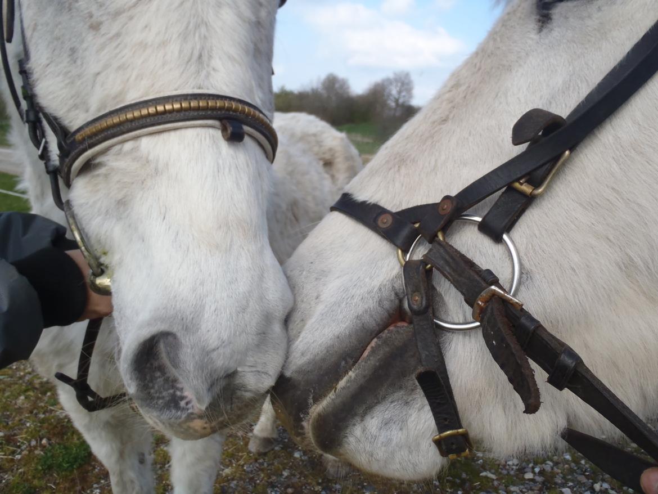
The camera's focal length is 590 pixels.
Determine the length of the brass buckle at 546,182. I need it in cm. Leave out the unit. 4.1
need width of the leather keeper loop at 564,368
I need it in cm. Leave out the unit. 1.2
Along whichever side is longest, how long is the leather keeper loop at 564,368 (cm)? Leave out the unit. 2.5
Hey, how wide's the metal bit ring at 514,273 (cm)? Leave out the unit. 7.3
